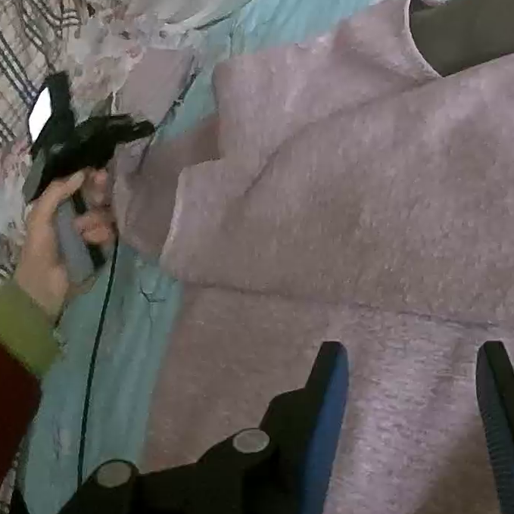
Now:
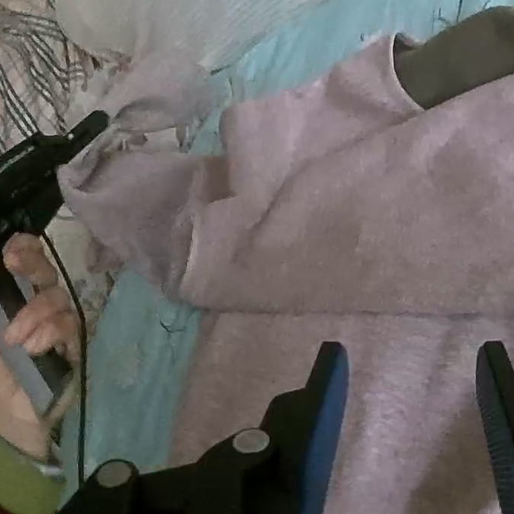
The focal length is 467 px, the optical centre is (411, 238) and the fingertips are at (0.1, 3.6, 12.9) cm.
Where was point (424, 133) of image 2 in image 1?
[440, 103]
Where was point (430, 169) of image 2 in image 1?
[445, 145]
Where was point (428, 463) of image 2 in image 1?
[426, 486]
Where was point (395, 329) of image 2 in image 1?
[396, 329]
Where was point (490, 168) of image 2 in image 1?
out of view
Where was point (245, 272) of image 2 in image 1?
[232, 244]
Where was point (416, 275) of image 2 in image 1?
[423, 269]
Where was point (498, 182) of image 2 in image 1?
out of view
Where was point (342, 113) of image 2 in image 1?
[348, 73]
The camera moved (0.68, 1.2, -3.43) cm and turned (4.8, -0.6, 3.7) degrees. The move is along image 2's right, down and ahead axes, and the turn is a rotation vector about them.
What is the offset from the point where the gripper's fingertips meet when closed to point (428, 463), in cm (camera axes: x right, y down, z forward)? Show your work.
In image 1: (426, 486)
Lens distortion: too large to triangulate
Depth by eye ~ 18.4 cm
Right of the camera ~ 0.7 cm
Down from the camera ~ 9.7 cm
Offset = (right, down, depth) - fingertips = (0.7, 9.7, 18.4) - (0.1, 3.6, 12.9) = (0.6, 6.1, 5.5) cm
Between the fingers? no
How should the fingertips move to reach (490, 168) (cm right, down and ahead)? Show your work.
In image 1: out of view, so can't triangulate
Depth by eye ~ 25.2 cm
Right of the camera = (x - centre x) * depth / focal length = (490 - 411) * 25.2 / 467 = 4.3 cm
Down from the camera = (y - centre y) * depth / focal length = (168 - 238) * 25.2 / 467 = -3.8 cm
Offset = (right, down, depth) - fingertips = (4.3, -3.8, 25.2) - (0.1, 3.6, 12.9) = (4.2, -7.4, 12.3) cm
Between the fingers? no
